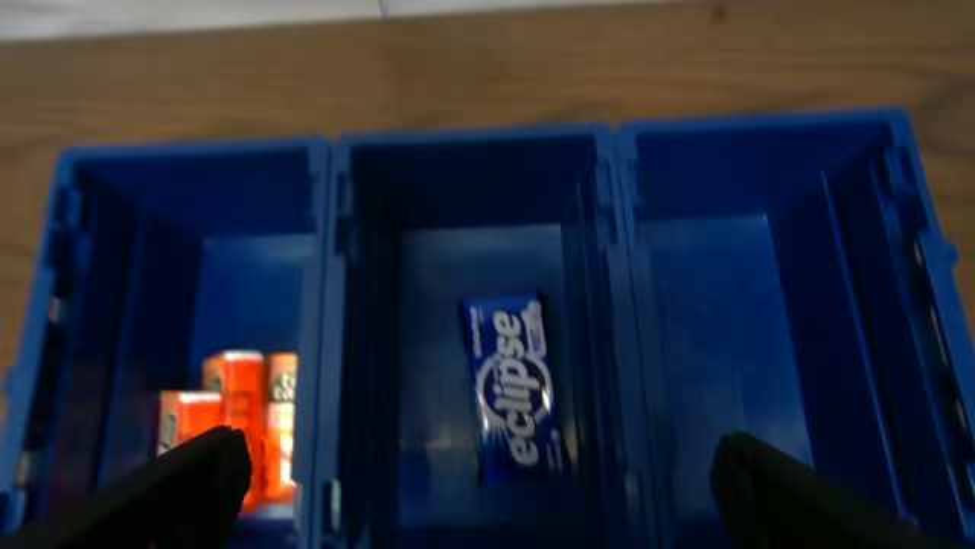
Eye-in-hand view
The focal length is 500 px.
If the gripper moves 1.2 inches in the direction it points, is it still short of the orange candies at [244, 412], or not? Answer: yes
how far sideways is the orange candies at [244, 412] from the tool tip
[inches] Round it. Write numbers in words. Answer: left by four inches
